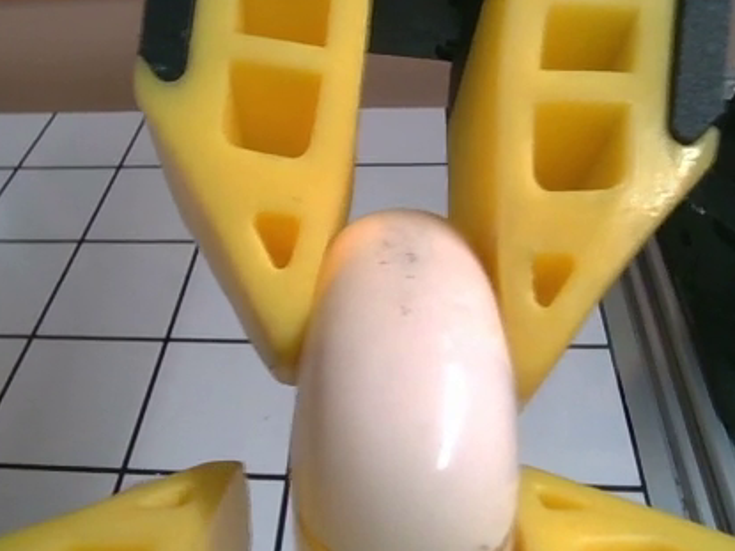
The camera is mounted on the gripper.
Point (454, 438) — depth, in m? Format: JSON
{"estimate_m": 0.066}
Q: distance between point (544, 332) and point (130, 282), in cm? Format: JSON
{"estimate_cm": 49.1}
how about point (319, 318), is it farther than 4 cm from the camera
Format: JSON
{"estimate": true}
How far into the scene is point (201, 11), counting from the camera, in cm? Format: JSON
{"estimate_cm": 7.8}
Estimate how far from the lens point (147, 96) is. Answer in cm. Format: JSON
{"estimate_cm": 7.8}
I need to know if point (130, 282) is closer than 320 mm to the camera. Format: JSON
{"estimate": false}
